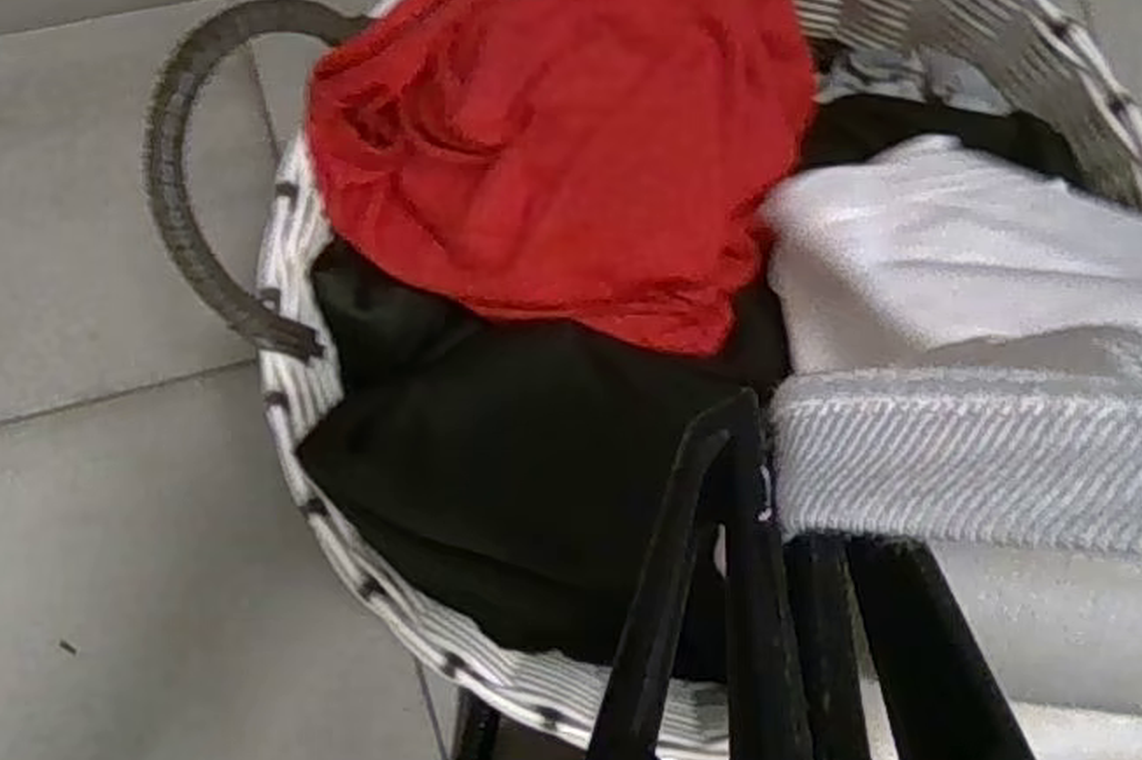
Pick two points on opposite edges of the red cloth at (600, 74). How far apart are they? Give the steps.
Physical size ≈ 17.5 cm
Opposite edges: (366, 31), (810, 114)
Apparent size = √((810 − 366)² + (114 − 31)²) = 452 px
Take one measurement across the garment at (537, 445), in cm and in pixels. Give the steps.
Physical size ≈ 13.3 cm
Opposite edges: (518, 648), (549, 321)
Apparent size = √((549 − 518)² + (648 − 321)²) = 328 px
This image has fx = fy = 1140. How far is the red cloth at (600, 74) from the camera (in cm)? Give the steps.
Depth = focal length × physical size / apparent size = 1140 × 17.5 / 452 = 44.1 cm
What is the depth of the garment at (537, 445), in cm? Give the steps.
Depth = focal length × physical size / apparent size = 1140 × 13.3 / 328 = 46.2 cm
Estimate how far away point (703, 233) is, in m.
0.435
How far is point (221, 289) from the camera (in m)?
0.406
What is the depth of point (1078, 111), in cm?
49.7
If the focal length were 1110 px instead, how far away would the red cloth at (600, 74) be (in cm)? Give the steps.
Depth = focal length × physical size / apparent size = 1110 × 17.5 / 452 = 43.0 cm
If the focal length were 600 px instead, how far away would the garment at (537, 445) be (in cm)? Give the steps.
Depth = focal length × physical size / apparent size = 600 × 13.3 / 328 = 24.3 cm
